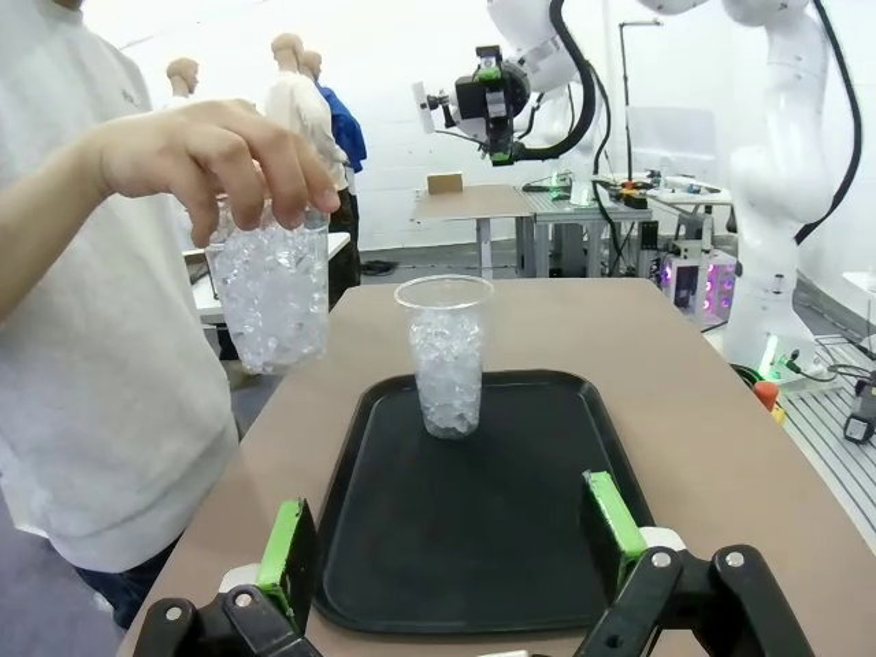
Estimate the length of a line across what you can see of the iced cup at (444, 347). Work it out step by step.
True size ≈ 16.0 cm
Endpoints: (444, 275), (444, 437)
Size in the image = 437 − 275 = 162 px
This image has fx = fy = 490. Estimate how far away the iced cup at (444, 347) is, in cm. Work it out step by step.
Depth = focal length × true size / size in the image = 490 × 16.0 / 162 = 48.4 cm
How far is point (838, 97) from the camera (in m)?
2.153
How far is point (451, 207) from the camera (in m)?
2.631
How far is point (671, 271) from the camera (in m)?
2.577
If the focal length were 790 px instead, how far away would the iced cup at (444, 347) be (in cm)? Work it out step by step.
Depth = focal length × true size / size in the image = 790 × 16.0 / 162 = 78.0 cm
